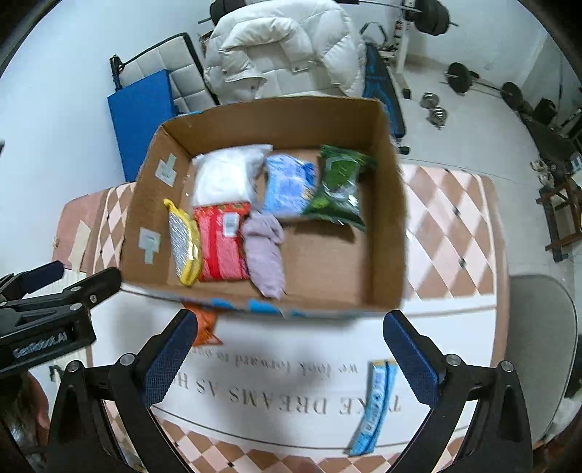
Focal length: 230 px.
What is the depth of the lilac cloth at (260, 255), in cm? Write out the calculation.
Actual span ~ 4.6 cm
Opposite edges: (244, 255), (281, 255)
Span in pixels = 281 - 244 = 37 px
Distance from the camera = focal length * actual span / span in pixels = 230 * 4.6 / 37 = 28.6 cm
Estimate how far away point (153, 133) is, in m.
0.675
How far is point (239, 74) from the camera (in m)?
0.605
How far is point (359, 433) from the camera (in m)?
0.228
